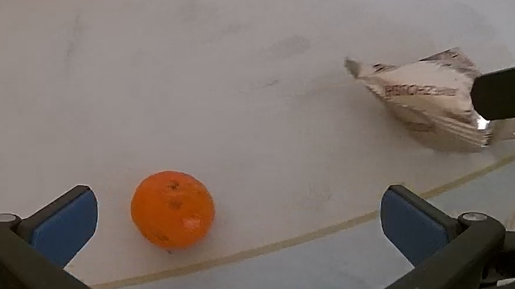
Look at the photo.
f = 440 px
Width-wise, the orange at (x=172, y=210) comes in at 3.7 centimeters.
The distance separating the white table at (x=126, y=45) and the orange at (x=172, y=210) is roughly 14.9 centimeters.
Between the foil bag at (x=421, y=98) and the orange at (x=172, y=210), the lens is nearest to the orange.
